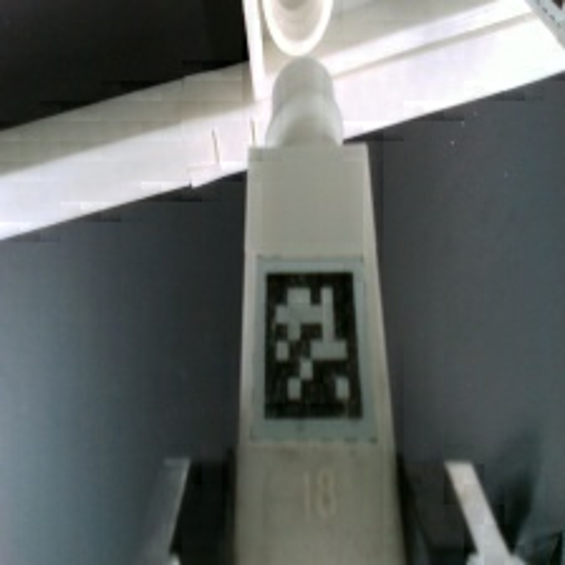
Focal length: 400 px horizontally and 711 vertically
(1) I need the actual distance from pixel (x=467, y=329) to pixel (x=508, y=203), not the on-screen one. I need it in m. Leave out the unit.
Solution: 0.064
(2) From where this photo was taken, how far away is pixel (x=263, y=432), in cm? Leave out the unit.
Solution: 7.5
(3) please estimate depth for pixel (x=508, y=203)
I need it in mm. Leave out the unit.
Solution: 278
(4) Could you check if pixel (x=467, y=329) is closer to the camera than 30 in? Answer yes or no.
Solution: yes
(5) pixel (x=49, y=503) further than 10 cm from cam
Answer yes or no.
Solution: yes
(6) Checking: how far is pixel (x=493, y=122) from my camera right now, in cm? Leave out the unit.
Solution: 25.1
